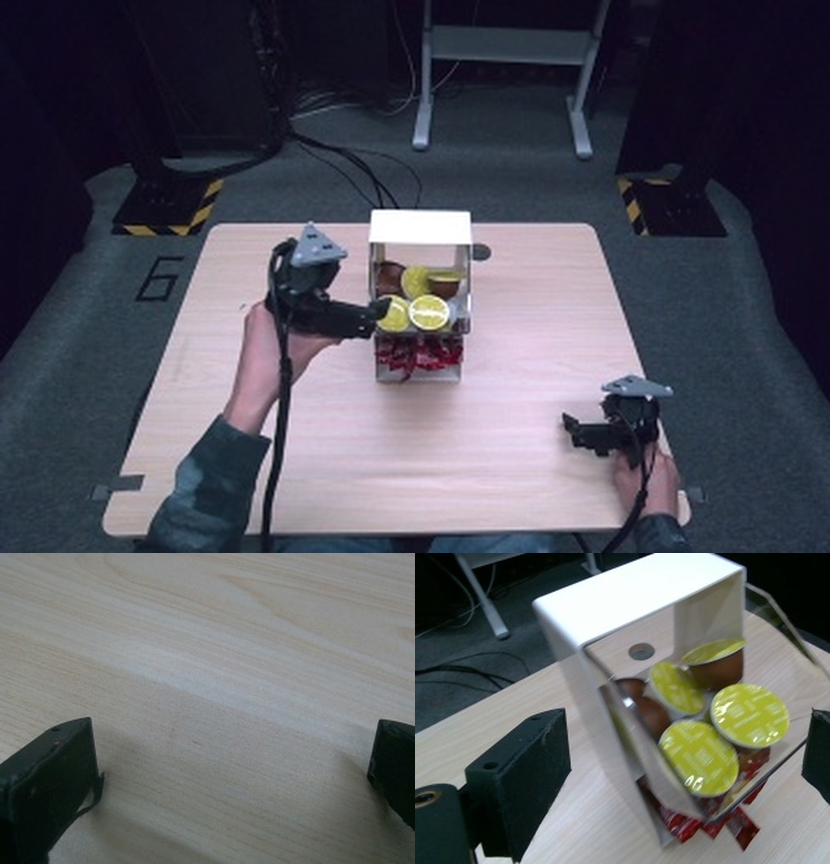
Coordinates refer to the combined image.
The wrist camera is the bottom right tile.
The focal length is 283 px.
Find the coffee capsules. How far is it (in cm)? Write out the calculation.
Location: (699, 758)
Edge pixels: (669, 727), (730, 788)
Size in pixels = sqrt((730 - 669)^2 + (788 - 727)^2) = 86 px
Physical size: about 5.5 cm
Depth = focal length * physical size / size in pixels = 283 * 5.5 / 86 = 18.1 cm
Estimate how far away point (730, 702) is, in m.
0.209
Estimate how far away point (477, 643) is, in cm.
161.9
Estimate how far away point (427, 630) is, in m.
1.711
